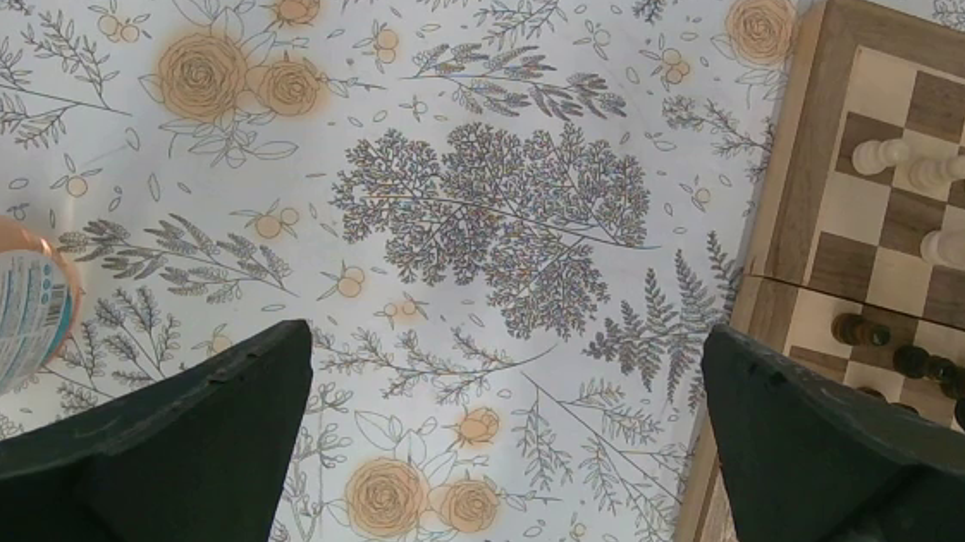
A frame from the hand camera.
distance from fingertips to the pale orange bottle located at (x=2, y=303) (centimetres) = 21.6
